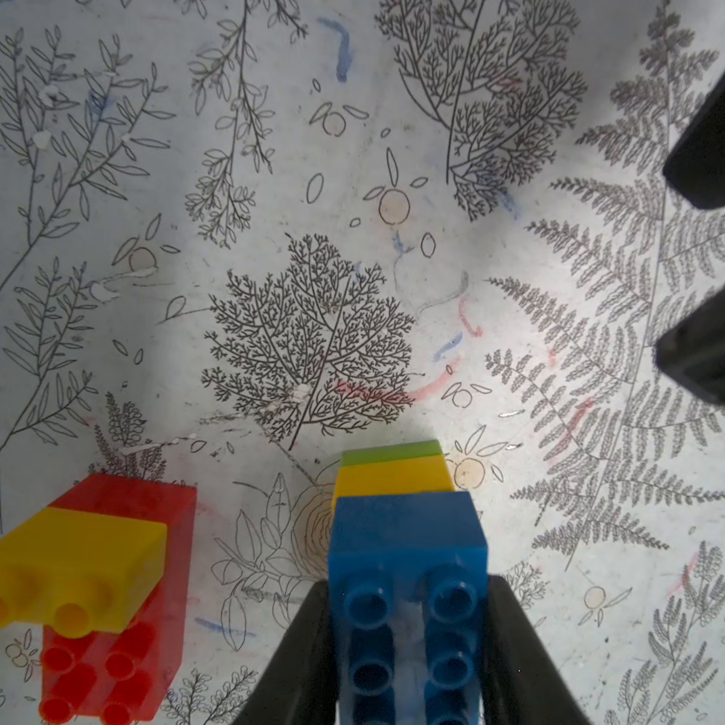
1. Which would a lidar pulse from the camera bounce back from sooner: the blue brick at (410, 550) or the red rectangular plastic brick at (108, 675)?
The blue brick
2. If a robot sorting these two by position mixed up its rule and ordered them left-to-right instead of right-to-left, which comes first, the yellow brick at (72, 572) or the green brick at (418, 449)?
The yellow brick
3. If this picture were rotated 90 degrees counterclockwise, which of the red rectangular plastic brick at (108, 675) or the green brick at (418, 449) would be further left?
The green brick
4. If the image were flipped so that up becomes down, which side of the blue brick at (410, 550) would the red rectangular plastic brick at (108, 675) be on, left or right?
Left
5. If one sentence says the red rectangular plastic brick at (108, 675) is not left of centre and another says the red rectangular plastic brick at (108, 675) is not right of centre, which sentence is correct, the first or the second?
The second
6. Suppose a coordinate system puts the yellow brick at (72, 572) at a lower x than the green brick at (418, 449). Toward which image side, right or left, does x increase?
Right
